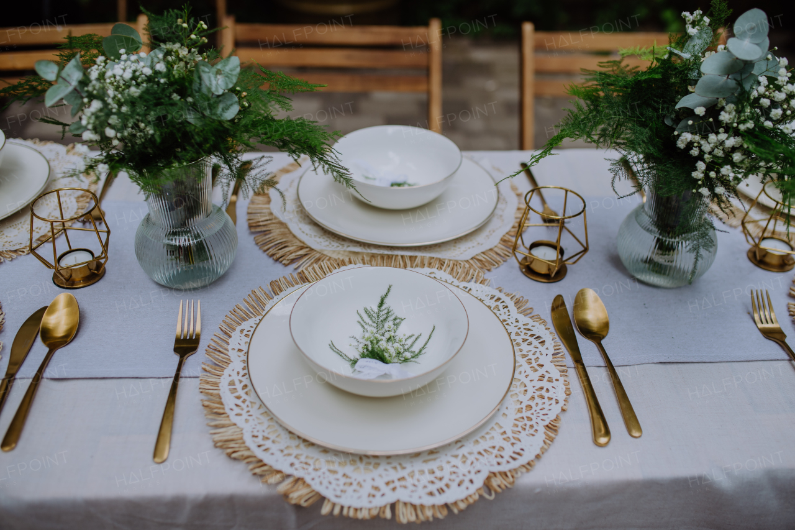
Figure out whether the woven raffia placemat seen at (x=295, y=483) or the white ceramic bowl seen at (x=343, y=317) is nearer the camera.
the woven raffia placemat
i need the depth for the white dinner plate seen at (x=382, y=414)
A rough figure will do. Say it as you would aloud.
twenty-eight inches
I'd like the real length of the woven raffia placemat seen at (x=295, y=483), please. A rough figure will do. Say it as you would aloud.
thirteen inches
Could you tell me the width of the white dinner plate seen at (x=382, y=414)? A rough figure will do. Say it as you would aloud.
ten inches
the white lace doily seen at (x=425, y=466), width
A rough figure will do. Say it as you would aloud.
twelve inches
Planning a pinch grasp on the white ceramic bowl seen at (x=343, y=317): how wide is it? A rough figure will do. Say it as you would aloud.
eight inches
